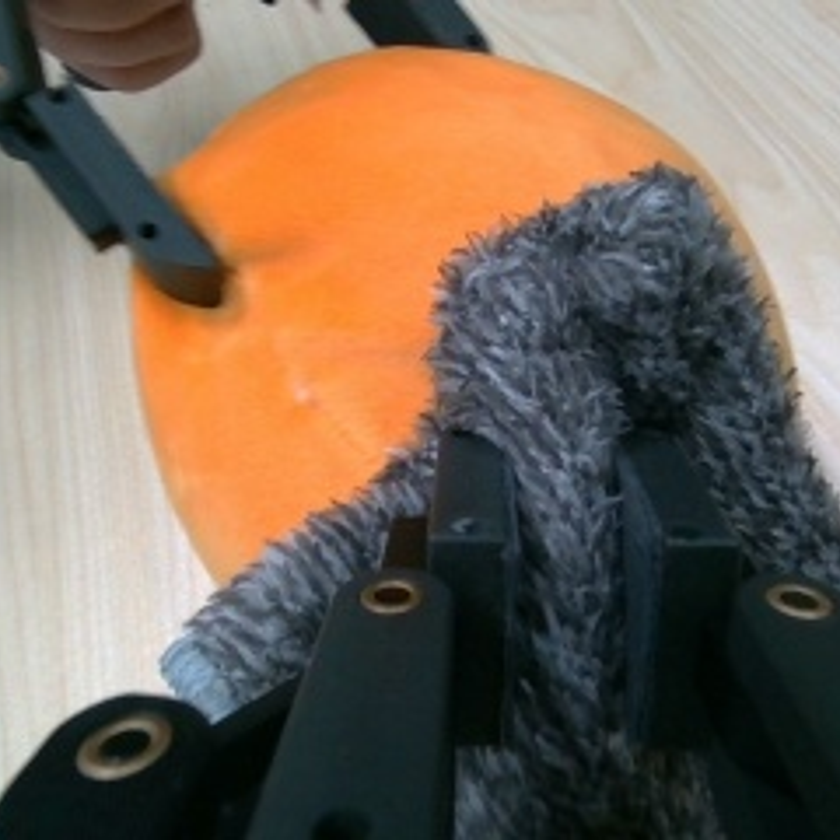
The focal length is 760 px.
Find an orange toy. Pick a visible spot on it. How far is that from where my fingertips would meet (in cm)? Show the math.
Where the fingertips would meet: pixel (535, 464), depth ~ 11.2 cm
Orange toy: pixel (418, 145), depth ~ 12.1 cm
Forward = object depth - fingertip depth = 12.1 - 11.2 = 0.9 cm
Right of the fingertips ~ -1.8 cm
Down from the fingertips ~ -5.0 cm
Straight-line distance = sqrt(forward**2 + right**2 + down**2) = sqrt(0.9**2 + (-1.8)**2 + (-5.0)**2) = 5.4 cm
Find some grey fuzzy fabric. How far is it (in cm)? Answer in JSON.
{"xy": [603, 341], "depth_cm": 8.3}
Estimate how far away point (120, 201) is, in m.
0.126
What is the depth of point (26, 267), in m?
0.276
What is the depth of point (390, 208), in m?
0.119
